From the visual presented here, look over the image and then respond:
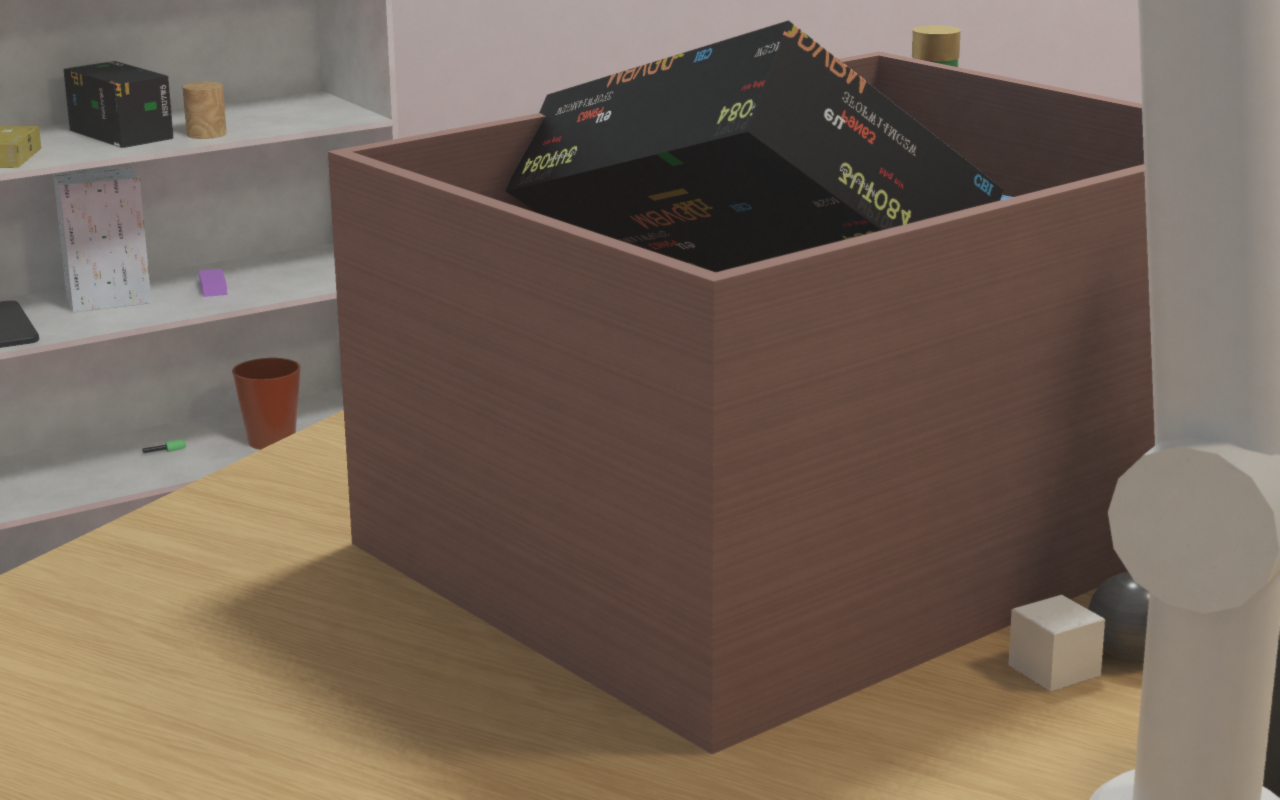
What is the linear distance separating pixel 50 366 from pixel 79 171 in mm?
262

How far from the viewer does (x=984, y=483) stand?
101.0 centimetres

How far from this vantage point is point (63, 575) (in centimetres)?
111.9

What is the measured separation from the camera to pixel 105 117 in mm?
2419

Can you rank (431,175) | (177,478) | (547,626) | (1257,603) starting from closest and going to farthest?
(1257,603) → (547,626) → (431,175) → (177,478)

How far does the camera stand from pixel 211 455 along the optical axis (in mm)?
2611

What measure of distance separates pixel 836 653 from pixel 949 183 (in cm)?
24.6

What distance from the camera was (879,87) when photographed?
130.9 cm

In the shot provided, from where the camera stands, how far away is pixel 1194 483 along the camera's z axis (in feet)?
2.437

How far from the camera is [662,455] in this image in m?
0.914

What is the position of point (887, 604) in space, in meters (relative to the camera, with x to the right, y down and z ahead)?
(0.116, 0.096, 0.987)

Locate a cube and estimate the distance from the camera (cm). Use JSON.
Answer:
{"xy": [1056, 642], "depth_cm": 97.9}

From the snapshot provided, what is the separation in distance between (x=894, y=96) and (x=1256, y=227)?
0.594 m

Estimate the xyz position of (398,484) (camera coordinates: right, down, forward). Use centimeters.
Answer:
(-12.6, 4.4, 109.9)

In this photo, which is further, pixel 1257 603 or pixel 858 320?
pixel 858 320

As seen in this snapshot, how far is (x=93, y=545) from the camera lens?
1.155 meters

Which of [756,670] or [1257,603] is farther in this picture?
[756,670]

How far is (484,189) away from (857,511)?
1.003 feet
